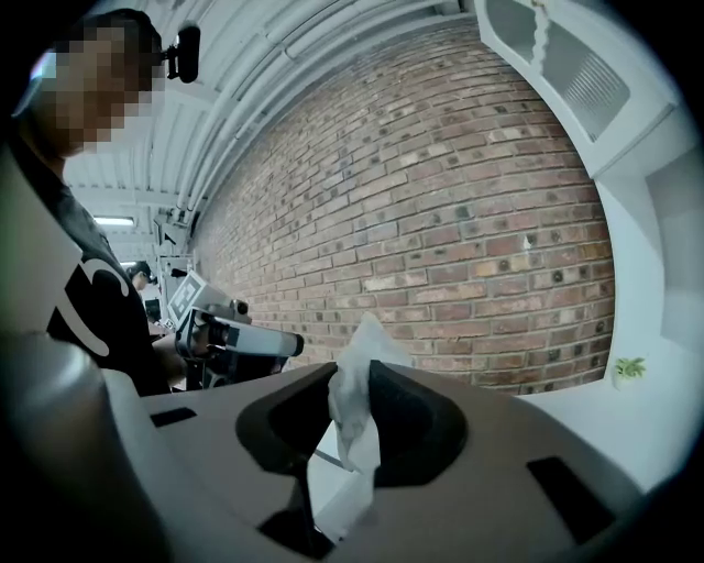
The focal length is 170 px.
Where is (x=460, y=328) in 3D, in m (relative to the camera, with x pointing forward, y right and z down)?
(0.455, 0.333, 0.150)

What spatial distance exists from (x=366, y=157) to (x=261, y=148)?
1.062 metres

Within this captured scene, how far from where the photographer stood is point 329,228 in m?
0.700

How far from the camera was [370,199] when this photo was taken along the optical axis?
59.3 centimetres

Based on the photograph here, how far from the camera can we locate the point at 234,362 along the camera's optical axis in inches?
5.98

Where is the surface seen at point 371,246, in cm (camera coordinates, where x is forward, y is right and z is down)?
(60.3, 6.7, -12.3)

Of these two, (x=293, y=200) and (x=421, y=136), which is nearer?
(x=421, y=136)

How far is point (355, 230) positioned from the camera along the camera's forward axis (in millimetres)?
633

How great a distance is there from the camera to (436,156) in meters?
0.455

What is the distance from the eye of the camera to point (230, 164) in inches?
52.52

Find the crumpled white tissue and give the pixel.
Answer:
(354, 424)

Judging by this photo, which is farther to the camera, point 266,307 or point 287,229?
point 266,307

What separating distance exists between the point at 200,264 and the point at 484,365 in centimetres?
329.6

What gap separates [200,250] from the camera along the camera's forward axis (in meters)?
2.056

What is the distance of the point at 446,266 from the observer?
1.556ft

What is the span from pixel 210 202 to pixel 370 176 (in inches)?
96.37

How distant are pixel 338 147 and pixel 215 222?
1832mm

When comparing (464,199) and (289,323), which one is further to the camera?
(289,323)
